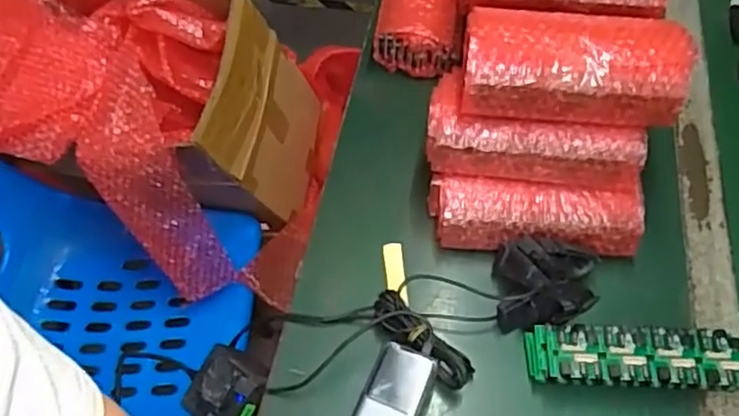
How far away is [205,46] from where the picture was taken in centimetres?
97.7

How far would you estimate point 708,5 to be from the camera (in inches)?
37.05

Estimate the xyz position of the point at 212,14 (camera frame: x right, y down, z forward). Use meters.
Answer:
(-0.224, -0.276, 0.953)

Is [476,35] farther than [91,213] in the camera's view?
No

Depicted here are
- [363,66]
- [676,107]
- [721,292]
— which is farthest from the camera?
[363,66]

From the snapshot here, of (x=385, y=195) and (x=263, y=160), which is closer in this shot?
(x=385, y=195)

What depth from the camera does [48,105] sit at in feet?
2.980

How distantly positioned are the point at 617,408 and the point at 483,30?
37.3cm

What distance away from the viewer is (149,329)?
1.007 m

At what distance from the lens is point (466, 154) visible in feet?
2.162

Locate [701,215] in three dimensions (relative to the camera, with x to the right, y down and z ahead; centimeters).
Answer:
(36.6, 0.8, 73.5)

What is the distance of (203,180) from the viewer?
3.130 ft

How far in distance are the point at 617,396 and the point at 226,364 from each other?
37.1 cm

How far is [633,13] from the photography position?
676mm

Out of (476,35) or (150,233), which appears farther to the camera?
(150,233)

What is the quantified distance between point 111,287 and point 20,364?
0.771m

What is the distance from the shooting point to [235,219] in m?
1.103

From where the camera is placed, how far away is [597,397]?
2.072 feet

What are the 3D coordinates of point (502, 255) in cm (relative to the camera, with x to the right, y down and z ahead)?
(13.6, 4.8, 68.2)

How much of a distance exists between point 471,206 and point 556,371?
178 mm

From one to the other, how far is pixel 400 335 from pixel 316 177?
2.089 feet

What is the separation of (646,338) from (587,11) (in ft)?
1.078

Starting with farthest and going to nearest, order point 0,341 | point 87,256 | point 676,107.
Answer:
point 87,256
point 676,107
point 0,341
